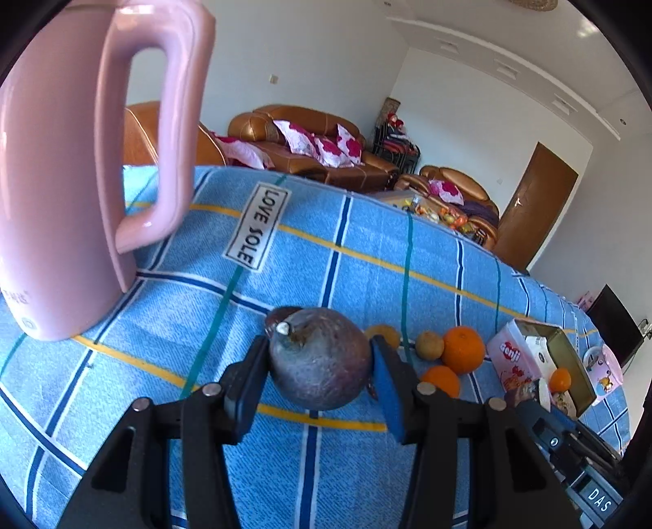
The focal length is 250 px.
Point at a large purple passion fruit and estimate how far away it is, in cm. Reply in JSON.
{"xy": [319, 358], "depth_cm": 9.3}
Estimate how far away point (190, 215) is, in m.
0.209
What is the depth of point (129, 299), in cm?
15.1
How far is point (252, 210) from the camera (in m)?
0.223
